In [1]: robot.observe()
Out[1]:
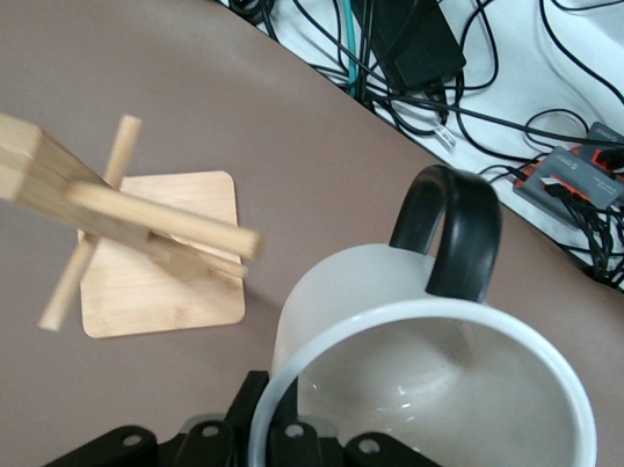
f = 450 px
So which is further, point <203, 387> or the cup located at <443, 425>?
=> point <203, 387>
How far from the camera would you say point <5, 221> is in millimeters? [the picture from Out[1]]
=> 440 millimeters
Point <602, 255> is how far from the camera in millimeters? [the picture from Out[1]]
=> 481 millimeters
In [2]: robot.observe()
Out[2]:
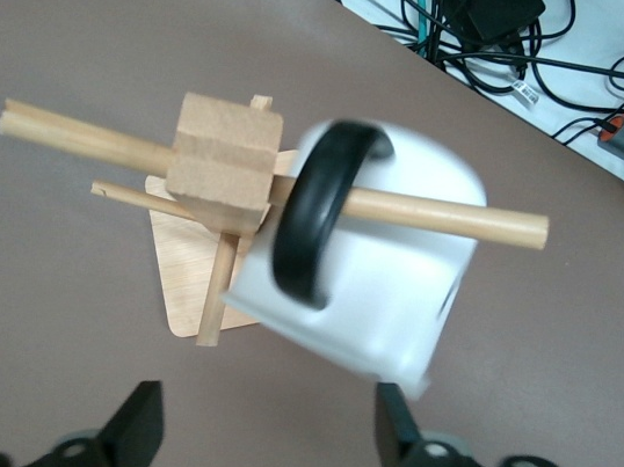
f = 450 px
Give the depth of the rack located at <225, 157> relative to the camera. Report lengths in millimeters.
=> 109 millimeters
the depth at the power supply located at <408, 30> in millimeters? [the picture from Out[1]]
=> 508 millimeters
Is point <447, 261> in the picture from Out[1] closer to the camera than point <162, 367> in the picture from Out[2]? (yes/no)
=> yes
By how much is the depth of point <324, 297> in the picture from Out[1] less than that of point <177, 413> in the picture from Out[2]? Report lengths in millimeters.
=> 288 millimeters
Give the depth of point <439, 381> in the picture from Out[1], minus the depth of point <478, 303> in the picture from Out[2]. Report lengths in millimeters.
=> -288 millimeters
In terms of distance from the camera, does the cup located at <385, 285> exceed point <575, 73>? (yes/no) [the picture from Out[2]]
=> no
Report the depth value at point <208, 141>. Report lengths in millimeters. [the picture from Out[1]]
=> 482 millimeters
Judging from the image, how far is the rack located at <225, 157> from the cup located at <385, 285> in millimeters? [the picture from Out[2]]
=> 75 millimeters
